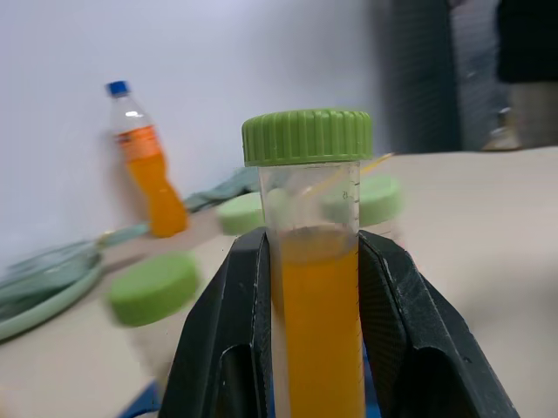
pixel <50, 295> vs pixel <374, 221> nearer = pixel <374, 221>
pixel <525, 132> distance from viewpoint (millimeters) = 832
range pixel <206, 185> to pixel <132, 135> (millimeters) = 209
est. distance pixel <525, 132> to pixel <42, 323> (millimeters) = 1034
